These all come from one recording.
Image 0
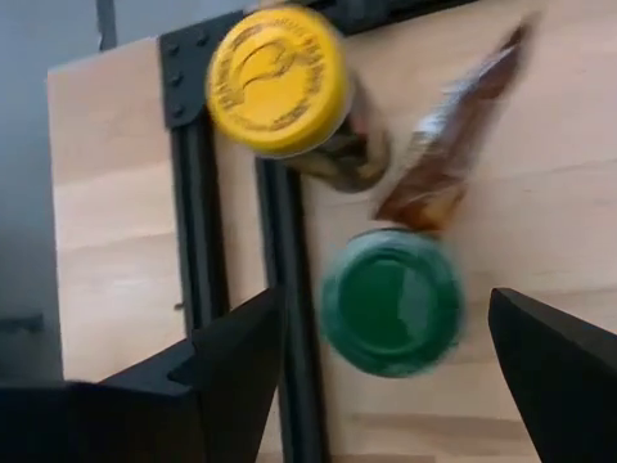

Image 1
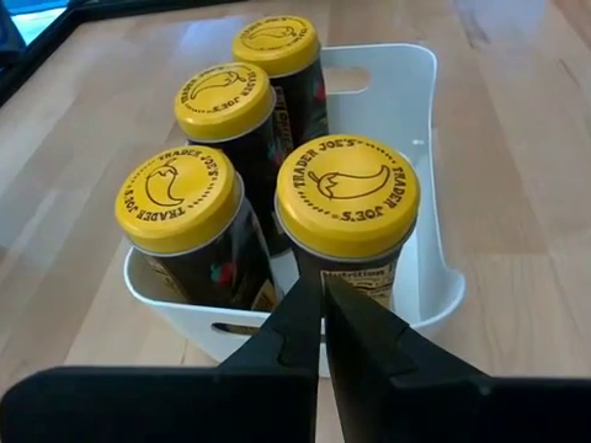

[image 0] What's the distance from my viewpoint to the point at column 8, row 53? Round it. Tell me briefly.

Roughly 163 cm from the viewpoint.

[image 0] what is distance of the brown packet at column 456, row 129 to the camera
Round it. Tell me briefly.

About 12 cm from the camera.

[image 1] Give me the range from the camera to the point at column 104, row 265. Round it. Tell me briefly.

About 28 cm from the camera.

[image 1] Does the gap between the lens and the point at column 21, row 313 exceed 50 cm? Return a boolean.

false

